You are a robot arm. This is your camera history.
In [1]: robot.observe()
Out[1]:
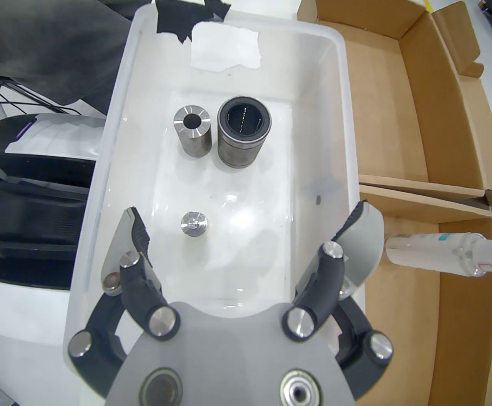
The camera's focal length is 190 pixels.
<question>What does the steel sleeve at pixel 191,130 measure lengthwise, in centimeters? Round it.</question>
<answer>About 6 cm</answer>
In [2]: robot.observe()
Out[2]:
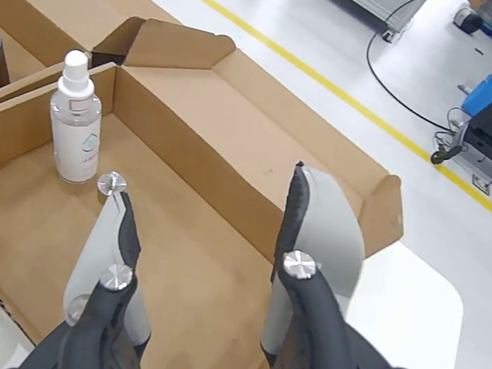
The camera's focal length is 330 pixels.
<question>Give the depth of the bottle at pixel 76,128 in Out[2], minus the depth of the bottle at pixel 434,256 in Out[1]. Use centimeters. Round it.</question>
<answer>11 cm</answer>
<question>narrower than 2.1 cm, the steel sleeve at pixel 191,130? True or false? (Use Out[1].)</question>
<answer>False</answer>
